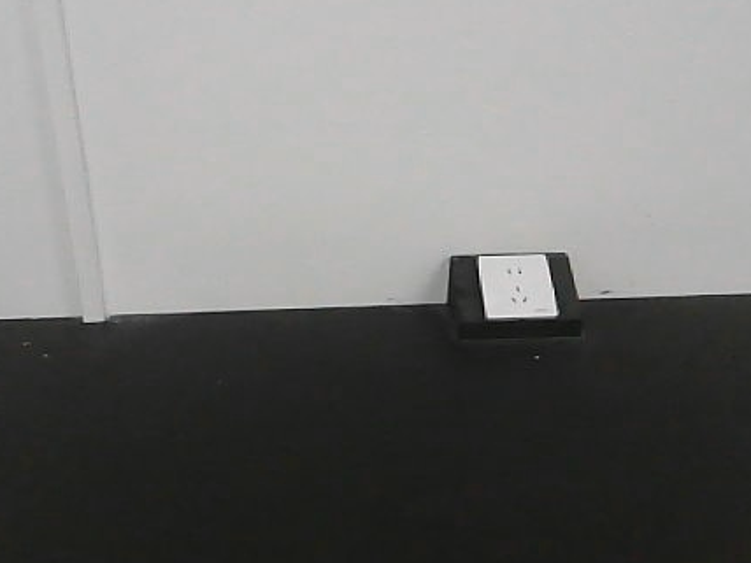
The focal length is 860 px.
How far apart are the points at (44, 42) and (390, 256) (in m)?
0.459
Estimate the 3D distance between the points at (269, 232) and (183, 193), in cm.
11.0
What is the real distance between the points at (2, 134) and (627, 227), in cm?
74.4
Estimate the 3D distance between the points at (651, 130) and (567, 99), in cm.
11.5
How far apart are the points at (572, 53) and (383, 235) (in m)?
0.304
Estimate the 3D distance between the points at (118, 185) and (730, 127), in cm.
72.3
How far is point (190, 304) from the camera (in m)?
1.064
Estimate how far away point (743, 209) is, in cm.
107.6
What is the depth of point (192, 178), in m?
0.998
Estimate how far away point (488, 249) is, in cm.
105.6
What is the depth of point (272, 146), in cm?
99.0
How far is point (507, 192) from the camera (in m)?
1.034
